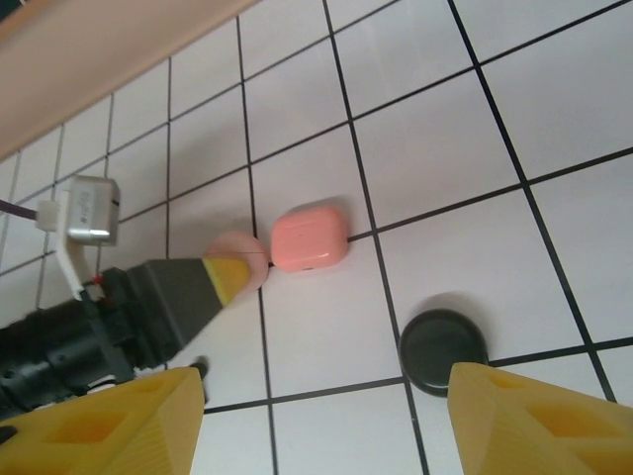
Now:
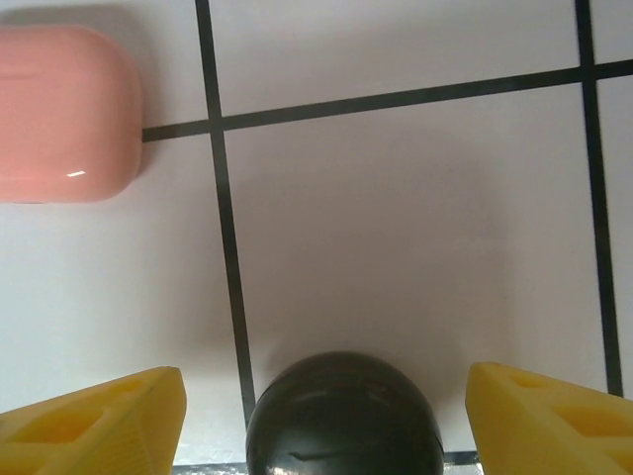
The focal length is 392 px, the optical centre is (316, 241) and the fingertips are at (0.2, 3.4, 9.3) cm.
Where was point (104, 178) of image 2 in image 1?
[335, 255]
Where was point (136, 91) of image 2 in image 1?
[344, 224]
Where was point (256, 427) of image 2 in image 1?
[410, 346]
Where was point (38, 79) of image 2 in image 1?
[313, 225]
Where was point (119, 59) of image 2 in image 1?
[339, 214]
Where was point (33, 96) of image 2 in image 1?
[311, 230]
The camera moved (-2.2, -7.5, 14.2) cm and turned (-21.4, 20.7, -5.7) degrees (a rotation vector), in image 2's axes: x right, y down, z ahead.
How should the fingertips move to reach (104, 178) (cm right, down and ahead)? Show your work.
Same point in image 1: (335, 255)
Lens distortion: small
With the camera's turn undone = (335, 255) rotated by (21.4, -20.7, 5.7) degrees = (191, 93)
Shift in x = 191 − 104 = 87 px
Pixels from centre = 191 − 316 = -125 px
Depth = (focal length × move right − pixels from centre × move ahead) / shift = (392 × (-2.2) − (-125) × 14.2) / 87 = (-862.4 − (-1775)) / 87 = 912.6 / 87 = 10.5 cm
Right of the camera = (x − centre x) × depth / focal length = (104 − 316) × 10.5 / 392 = -5.7 cm
Down from the camera = (y − centre y) × depth / focal length = (178 − 241) × 10.5 / 392 = -1.7 cm
From the fingertips = (right, down, depth) − fingertips = (-5.7, -1.7, 10.5) − (0.2, 3.4, 9.3) = (-5.9, -5.1, 1.2) cm
Would closing now pinch that exact spot? no
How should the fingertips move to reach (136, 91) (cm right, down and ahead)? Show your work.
Same point in image 1: (344, 224)
Lens distortion: small
With the camera's turn undone = (344, 224) rotated by (21.4, -20.7, 5.7) degrees = (203, 57)
Shift in x = 203 − 136 = 67 px
Pixels from centre = 203 − 316 = -113 px
Depth = (focal length × move right − pixels from centre × move ahead) / shift = (392 × (-2.2) − (-113) × 14.2) / 67 = (-862.4 − (-1604.6)) / 67 = 742.2 / 67 = 11.1 cm
Right of the camera = (x − centre x) × depth / focal length = (136 − 316) × 11.1 / 392 = -5.1 cm
Down from the camera = (y − centre y) × depth / focal length = (91 − 241) × 11.1 / 392 = -4.2 cm
From the fingertips = (right, down, depth) − fingertips = (-5.1, -4.2, 11.1) − (0.2, 3.4, 9.3) = (-5.3, -7.6, 1.8) cm
Would closing now pinch that exact spot? no
